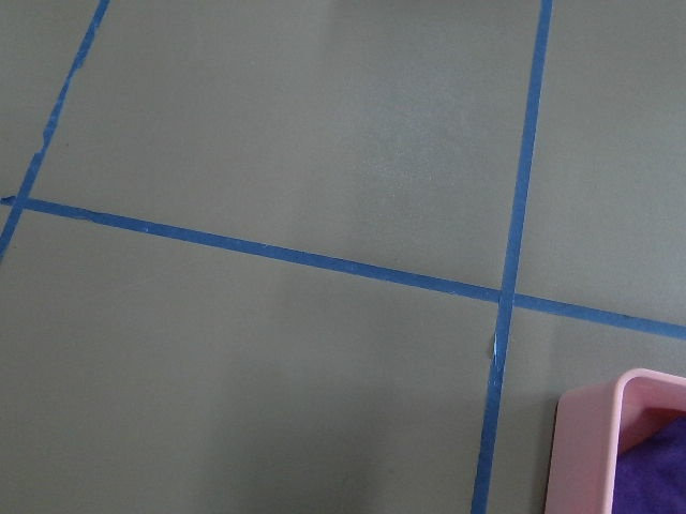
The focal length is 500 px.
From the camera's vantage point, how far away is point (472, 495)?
343 millimetres

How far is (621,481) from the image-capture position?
1.075ft

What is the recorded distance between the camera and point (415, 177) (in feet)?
1.336

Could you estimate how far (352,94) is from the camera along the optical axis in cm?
43.0

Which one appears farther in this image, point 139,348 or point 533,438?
point 139,348

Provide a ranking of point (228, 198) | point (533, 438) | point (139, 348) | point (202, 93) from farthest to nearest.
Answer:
point (202, 93), point (228, 198), point (139, 348), point (533, 438)

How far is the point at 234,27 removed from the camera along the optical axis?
0.453 m

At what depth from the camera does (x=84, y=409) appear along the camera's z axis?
368 millimetres

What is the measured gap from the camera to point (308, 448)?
14.00 inches

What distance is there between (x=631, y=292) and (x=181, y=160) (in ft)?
1.229

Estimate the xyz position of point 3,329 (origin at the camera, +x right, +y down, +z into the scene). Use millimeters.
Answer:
(-267, 58, 386)

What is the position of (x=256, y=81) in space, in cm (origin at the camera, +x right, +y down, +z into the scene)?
(-7.7, -15.3, 43.7)

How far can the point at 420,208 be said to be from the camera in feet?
1.312

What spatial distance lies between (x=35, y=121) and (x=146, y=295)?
19.4 cm

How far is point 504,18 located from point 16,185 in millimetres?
449

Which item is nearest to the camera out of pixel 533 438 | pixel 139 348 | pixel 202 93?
pixel 533 438

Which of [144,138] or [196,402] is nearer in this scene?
[196,402]

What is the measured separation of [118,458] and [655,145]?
48.5cm

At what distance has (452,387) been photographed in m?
0.362

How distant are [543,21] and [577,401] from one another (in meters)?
0.328

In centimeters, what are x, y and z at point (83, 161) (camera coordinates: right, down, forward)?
(-22.3, -8.1, 42.3)

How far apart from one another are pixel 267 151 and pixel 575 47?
0.284 meters

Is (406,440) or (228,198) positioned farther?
(228,198)
